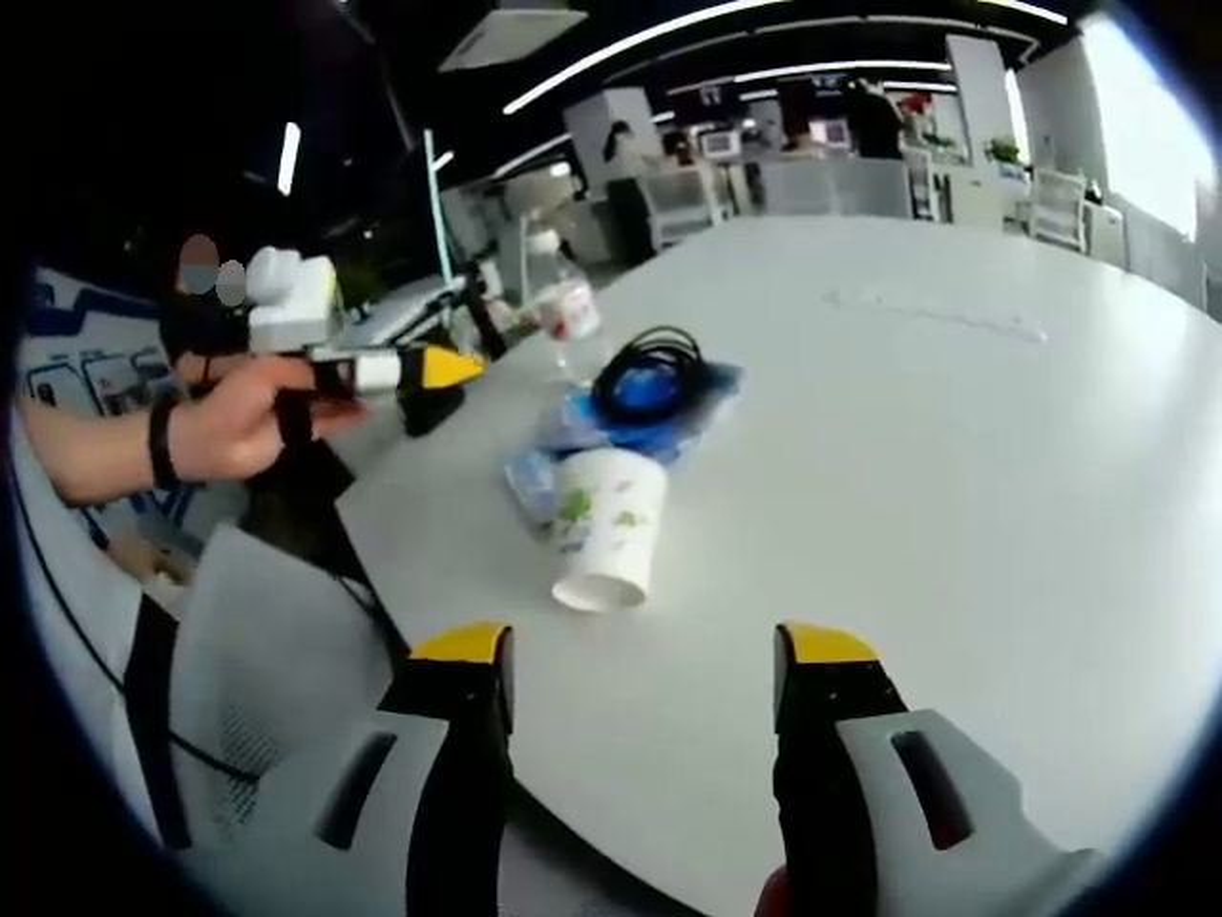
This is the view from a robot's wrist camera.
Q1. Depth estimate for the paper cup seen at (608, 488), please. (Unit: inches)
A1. Its depth is about 9 in.

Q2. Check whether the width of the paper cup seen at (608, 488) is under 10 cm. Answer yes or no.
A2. Yes

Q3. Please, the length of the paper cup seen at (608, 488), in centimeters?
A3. around 10 cm

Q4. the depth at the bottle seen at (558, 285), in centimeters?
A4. Roughly 38 cm from the viewpoint.

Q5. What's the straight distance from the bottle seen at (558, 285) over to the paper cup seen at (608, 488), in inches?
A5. roughly 10 in

